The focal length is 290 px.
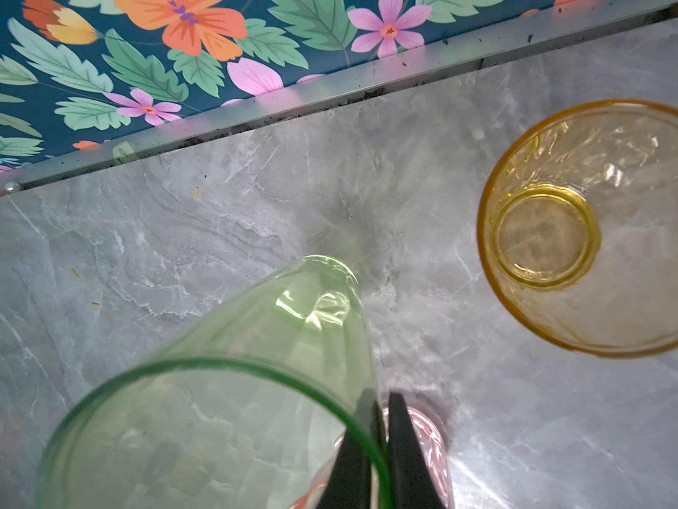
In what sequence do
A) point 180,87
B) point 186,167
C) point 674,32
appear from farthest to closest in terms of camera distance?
point 186,167 > point 180,87 > point 674,32

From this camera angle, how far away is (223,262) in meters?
0.277

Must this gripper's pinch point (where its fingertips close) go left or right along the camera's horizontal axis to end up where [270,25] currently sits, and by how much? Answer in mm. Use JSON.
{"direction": "left", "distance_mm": 59}

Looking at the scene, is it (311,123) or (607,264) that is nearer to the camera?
(607,264)

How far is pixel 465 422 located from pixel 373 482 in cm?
15.2

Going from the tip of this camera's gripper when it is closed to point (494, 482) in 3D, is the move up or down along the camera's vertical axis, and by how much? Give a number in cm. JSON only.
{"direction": "down", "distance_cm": 9.5}

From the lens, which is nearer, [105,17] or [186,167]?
[105,17]

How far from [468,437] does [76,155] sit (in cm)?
50.4

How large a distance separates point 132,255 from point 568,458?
1.327 feet

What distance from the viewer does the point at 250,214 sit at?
264 millimetres

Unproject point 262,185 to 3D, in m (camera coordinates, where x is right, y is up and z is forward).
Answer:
(-0.064, 0.057, 0.259)

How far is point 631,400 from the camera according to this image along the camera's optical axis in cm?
15.0

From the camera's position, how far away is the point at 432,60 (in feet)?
0.700

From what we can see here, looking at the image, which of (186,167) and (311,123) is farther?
(186,167)

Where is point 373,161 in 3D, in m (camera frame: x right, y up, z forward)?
(0.028, 0.067, 0.216)

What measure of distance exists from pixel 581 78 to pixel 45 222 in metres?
0.543

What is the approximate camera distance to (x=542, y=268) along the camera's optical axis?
16.8cm

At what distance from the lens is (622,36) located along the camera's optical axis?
0.149m

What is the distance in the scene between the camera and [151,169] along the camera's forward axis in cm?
31.4

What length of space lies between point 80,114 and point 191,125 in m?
0.101

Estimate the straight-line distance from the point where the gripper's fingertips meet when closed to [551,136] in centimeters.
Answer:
11.8

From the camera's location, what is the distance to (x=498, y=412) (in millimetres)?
181

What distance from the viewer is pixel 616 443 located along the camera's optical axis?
0.154 meters

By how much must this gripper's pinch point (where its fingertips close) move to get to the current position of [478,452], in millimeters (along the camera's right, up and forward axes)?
(83, -78, 92)

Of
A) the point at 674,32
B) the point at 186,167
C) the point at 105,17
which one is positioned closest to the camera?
the point at 674,32

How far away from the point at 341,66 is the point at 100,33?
16.8 cm

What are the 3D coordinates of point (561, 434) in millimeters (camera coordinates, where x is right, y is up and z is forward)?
(141, -107, 166)
